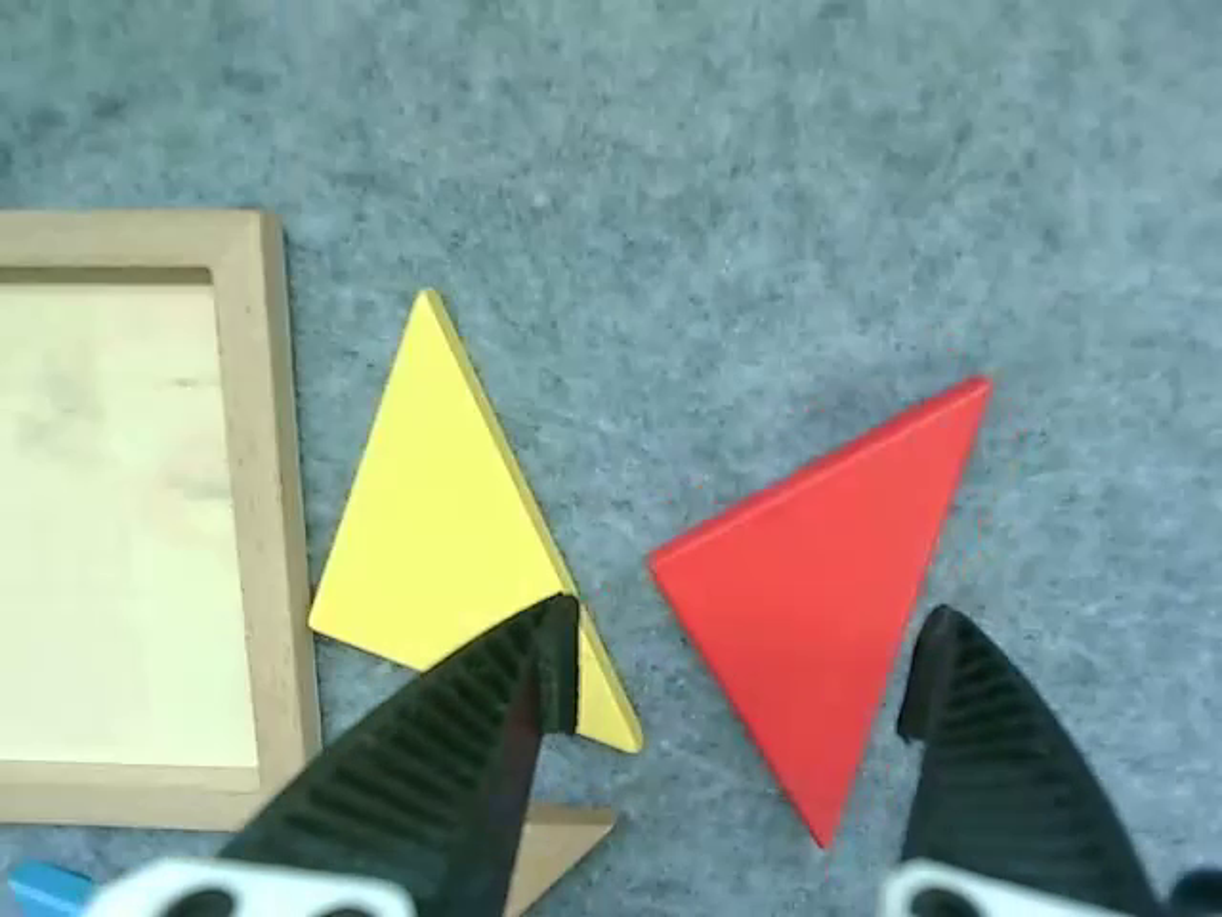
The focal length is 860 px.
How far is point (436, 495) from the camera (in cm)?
15.6
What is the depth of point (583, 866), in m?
0.18
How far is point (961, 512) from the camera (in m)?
0.16
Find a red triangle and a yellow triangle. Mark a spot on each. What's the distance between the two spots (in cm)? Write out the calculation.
Red triangle: at (795, 587), depth ≈ 15.2 cm
Yellow triangle: at (443, 549), depth ≈ 15.8 cm
Difference in the image plane ≈ 6.4 cm
Depth difference = 15.8 − 15.2 = 0.6 cm
Straight-line distance = √(difference in the image plane² + depth difference²) = √(6.4² + 0.6²) = 6.4 cm
